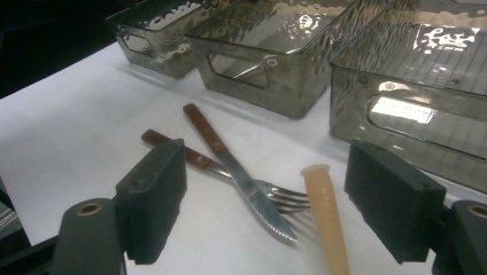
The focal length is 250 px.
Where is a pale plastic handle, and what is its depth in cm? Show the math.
Location: (318, 185)
Endpoints: (316, 222), (339, 218)
Apparent size = √((339 − 316)² + (222 − 218)²) = 23 px
Physical size ≈ 1.5 cm
Distance from the camera = focal length × physical size ÷ apparent size = 250 × 1.5 ÷ 23 = 16.3 cm
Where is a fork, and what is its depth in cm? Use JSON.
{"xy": [290, 201], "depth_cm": 19.8}
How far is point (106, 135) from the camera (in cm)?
31.0
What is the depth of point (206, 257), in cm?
18.2
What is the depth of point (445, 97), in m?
0.150
